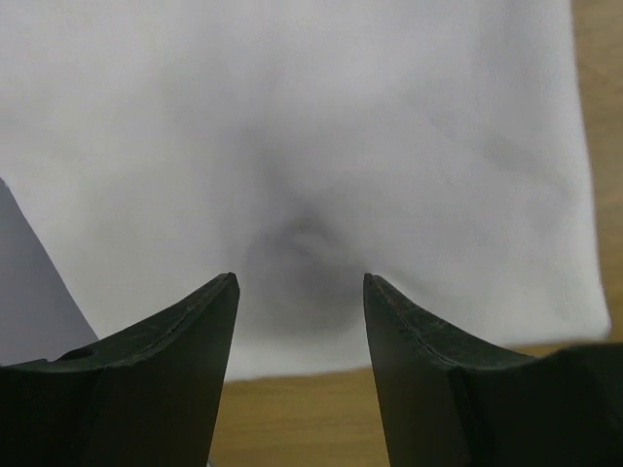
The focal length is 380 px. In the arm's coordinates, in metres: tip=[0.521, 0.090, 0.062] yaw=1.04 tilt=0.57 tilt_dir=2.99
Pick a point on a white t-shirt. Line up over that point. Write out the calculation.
White t-shirt: pixel (321, 135)
Where the gripper would land: (317, 250)
Offset right in the image ≈ 0.003 m
Offset up in the image ≈ 0.053 m
Image right, in the arm's axes = (cos(yaw), sin(yaw)) = (cos(1.04), sin(1.04)) = (0.506, 0.862)
Image up, in the arm's axes = (-sin(yaw), cos(yaw)) = (-0.862, 0.506)
Move = offset right * image right + offset up * image up = 0.003 * (0.506, 0.862) + 0.053 * (-0.862, 0.506) = (-0.044, 0.029) m
Goal = tip + move = (0.521, 0.090) + (-0.044, 0.029) = (0.477, 0.119) m
Length of the move = sqrt((-0.044)^2 + 0.029^2) = 0.053 m
Lined up before moving (within 0.02 m)? 0.053 >= 0.02, so no
